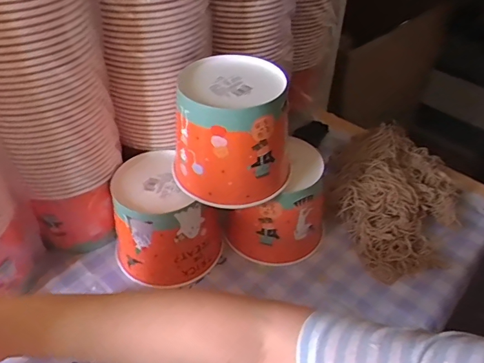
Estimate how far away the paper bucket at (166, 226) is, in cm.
59.5
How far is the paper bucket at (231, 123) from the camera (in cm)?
53.4
